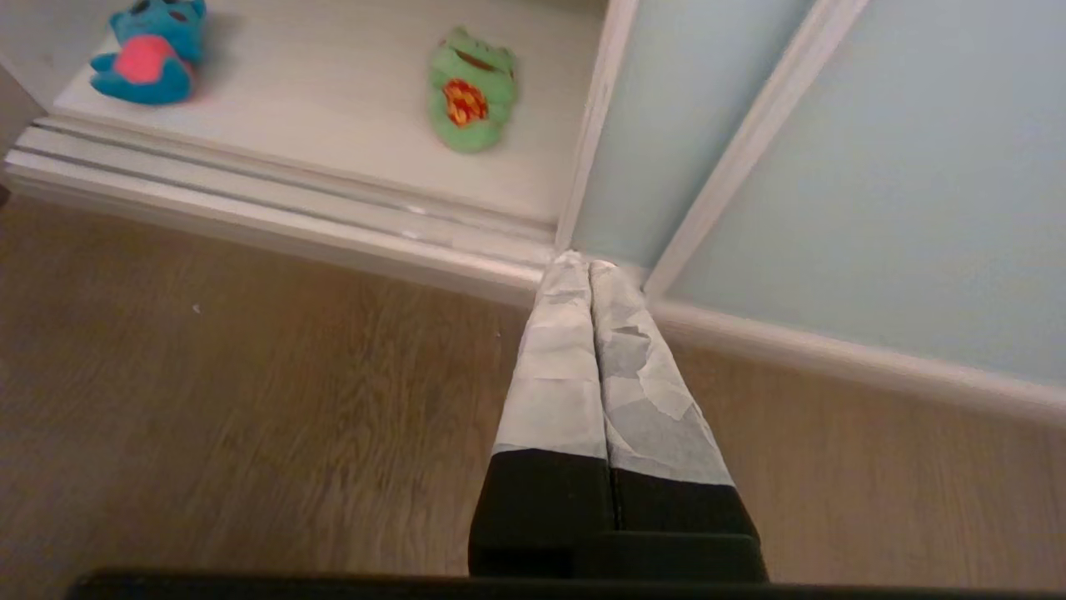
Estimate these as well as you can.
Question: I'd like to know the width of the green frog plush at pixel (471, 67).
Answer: approximately 0.123 meters

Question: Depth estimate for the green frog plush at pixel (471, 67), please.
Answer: approximately 0.748 meters

